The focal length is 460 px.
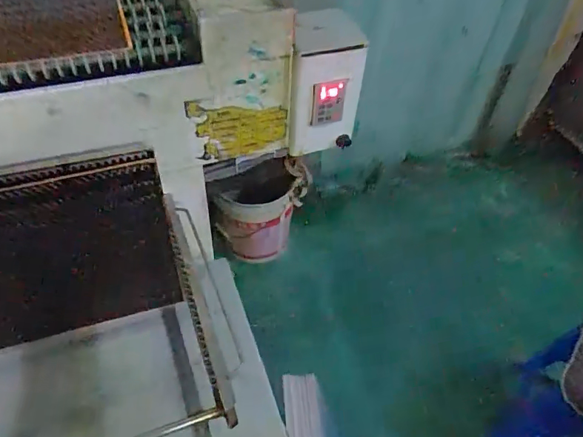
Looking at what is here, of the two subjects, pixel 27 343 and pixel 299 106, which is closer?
pixel 299 106

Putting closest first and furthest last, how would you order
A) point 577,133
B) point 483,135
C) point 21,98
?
point 21,98 < point 577,133 < point 483,135

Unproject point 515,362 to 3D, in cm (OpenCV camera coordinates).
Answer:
(66.7, 42.9, 135.9)

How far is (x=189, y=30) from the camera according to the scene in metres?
0.71

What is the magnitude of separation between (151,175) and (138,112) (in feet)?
0.34

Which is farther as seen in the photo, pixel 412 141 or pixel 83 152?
pixel 412 141

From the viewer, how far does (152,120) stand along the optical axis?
0.71 m

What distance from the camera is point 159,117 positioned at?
70.9 cm

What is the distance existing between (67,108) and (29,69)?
0.09m

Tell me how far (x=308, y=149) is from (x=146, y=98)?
29.9 centimetres

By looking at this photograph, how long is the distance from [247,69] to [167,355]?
55.4cm

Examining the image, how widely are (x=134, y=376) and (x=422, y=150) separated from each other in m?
1.10

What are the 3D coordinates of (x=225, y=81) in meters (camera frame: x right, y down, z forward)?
(-0.101, -0.211, 0.698)

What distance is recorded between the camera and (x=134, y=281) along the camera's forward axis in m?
0.84

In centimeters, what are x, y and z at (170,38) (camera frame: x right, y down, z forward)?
(-19.9, -29.5, 74.6)

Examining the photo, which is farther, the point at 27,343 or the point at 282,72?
the point at 27,343

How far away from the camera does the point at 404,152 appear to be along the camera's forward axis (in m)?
1.52

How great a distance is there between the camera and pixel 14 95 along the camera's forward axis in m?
0.61

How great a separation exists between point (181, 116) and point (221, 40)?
0.13 meters

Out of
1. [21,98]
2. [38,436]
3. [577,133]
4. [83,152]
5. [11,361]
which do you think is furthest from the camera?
[577,133]

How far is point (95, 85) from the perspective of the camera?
2.080 feet

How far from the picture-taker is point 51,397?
0.82m

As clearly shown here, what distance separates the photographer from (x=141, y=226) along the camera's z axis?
2.462ft
